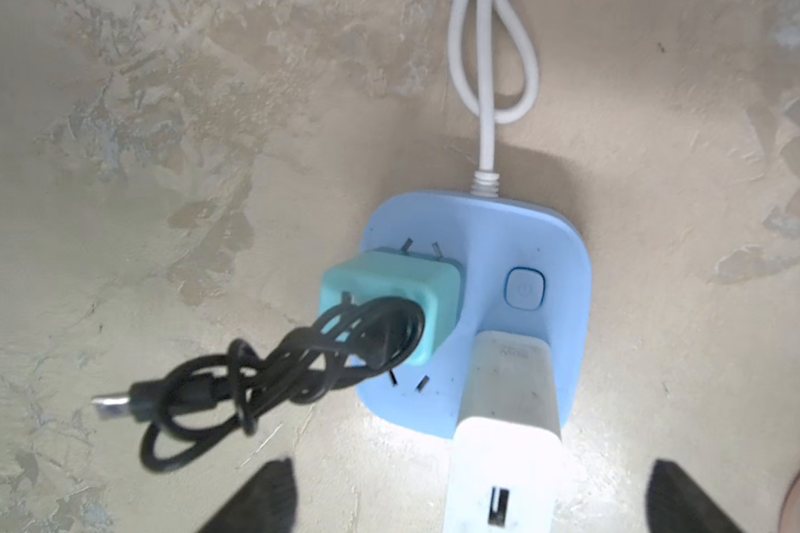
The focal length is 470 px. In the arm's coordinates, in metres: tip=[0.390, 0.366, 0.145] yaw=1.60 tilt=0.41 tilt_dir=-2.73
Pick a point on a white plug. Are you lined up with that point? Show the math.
White plug: pixel (508, 432)
Spot straight below the gripper: (498, 398)
Gap right in the picture ≈ 0.004 m
Gap up in the picture ≈ -0.006 m
Picture right, in the arm's axes = (cos(yaw), sin(yaw)) = (cos(1.60), sin(1.60)) = (-0.029, 1.000)
Picture up, in the arm's axes = (-sin(yaw), cos(yaw)) = (-1.000, -0.029)
Move = gap right × picture right + gap up × picture up = 0.004 × (-0.029, 1.000) + (-0.006) × (-1.000, -0.029) = (0.006, 0.004) m
New position = tip + move = (0.390, 0.366) + (0.006, 0.004) = (0.396, 0.370) m
Distance to move = √(0.006² + 0.004²) = 0.007 m
Lined up (within 0.02 m)? 0.007 < 0.02, so yes
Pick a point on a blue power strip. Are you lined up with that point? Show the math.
Blue power strip: pixel (517, 250)
Spot straight below the gripper: (498, 398)
Gap right in the picture ≈ 0.001 m
Gap up in the picture ≈ 0.036 m
Picture right, in the arm's axes = (cos(yaw), sin(yaw)) = (cos(1.60), sin(1.60)) = (-0.029, 1.000)
Picture up, in the arm's axes = (-sin(yaw), cos(yaw)) = (-1.000, -0.029)
Move = gap right × picture right + gap up × picture up = 0.001 × (-0.029, 1.000) + 0.036 × (-1.000, -0.029) = (-0.036, 0.000) m
New position = tip + move = (0.390, 0.366) + (-0.036, 0.000) = (0.354, 0.366) m
Distance to move = √((-0.036)² + 0.000²) = 0.036 m
Lined up (within 0.02 m)? 0.036 ≥ 0.02, so no
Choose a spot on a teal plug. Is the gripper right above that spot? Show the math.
Teal plug: pixel (356, 279)
Spot straight below the gripper: (498, 398)
Gap right in the picture ≈ -0.048 m
Gap up in the picture ≈ 0.031 m
Picture right, in the arm's axes = (cos(yaw), sin(yaw)) = (cos(1.60), sin(1.60)) = (-0.029, 1.000)
Picture up, in the arm's axes = (-sin(yaw), cos(yaw)) = (-1.000, -0.029)
Move = gap right × picture right + gap up × picture up = -0.048 × (-0.029, 1.000) + 0.031 × (-1.000, -0.029) = (-0.030, -0.049) m
New position = tip + move = (0.390, 0.366) + (-0.030, -0.049) = (0.360, 0.317) m
Distance to move = √((-0.030)² + (-0.049)²) = 0.057 m
Lined up (within 0.02 m)? 0.057 ≥ 0.02, so no
